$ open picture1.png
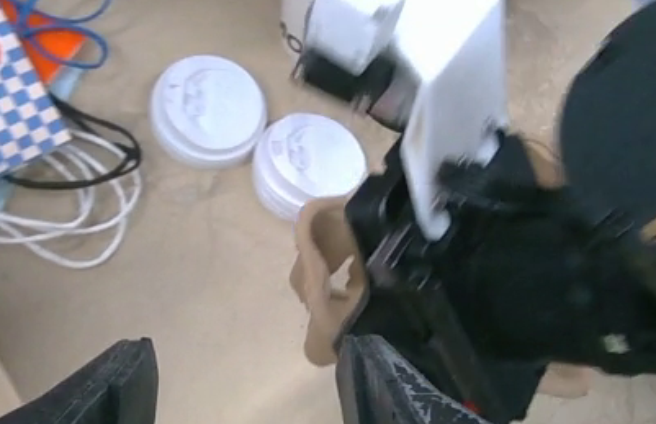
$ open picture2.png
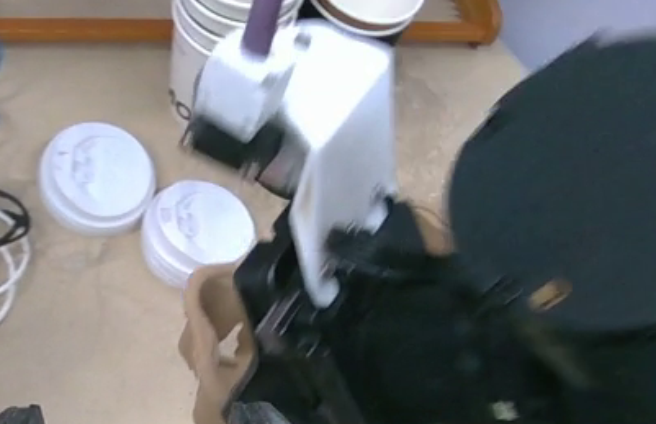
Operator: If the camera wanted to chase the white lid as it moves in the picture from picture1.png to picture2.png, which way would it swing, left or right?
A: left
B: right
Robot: A
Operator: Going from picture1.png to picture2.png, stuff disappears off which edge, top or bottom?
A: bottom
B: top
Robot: A
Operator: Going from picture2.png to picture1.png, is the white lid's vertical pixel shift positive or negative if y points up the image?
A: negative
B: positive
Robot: B
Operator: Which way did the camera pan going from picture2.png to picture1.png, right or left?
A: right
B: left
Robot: B
